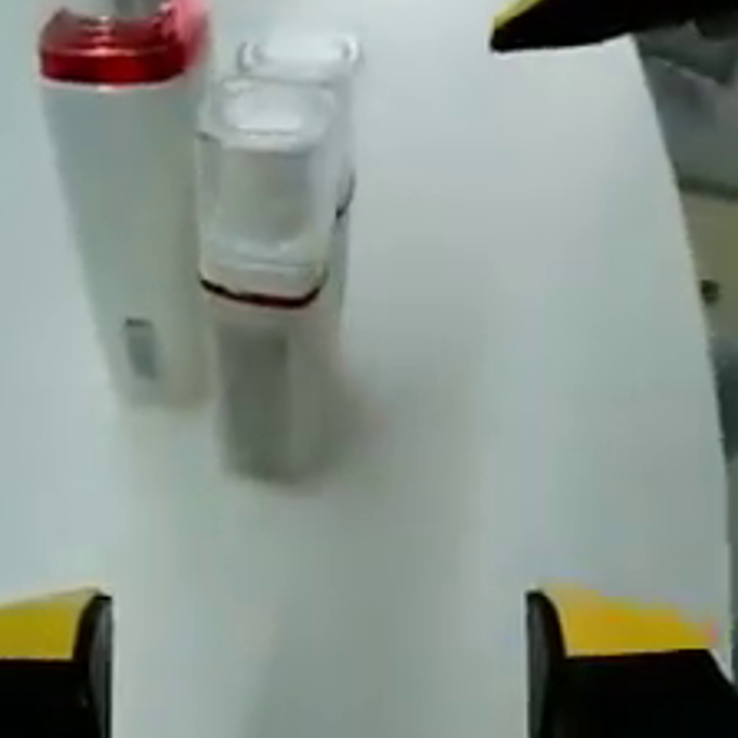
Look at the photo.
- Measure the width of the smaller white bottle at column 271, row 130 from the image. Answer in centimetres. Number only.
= 3.1
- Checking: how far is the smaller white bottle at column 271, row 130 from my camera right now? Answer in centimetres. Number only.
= 13.5
